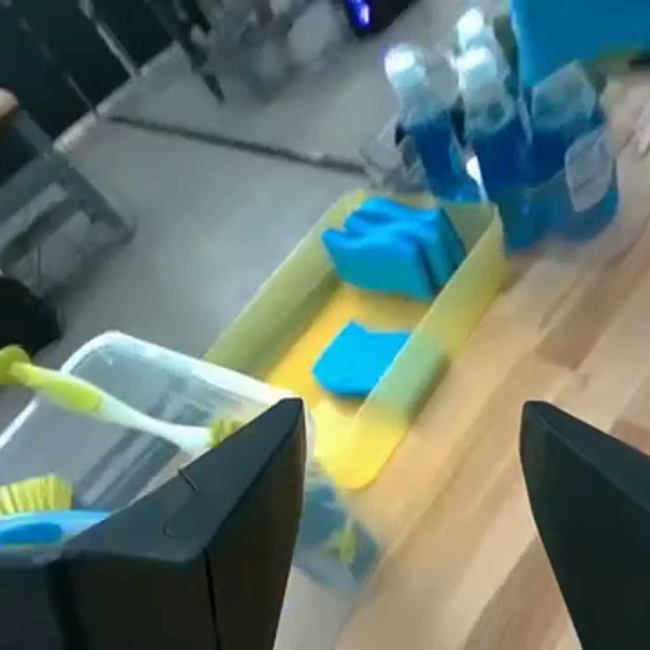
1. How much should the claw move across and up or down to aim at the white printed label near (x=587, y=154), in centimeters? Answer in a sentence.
15.9 centimeters to the right and 2.8 centimeters up should do it.
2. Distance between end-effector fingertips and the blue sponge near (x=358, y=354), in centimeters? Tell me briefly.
I estimate 39.4 centimeters.
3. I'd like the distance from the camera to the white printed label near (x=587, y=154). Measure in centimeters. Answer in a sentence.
The camera is 45.4 centimeters from the white printed label near (x=587, y=154).
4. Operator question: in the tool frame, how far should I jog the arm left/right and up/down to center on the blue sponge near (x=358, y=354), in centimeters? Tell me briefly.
Move 2.0 centimeters to the left and 13.7 centimeters down.
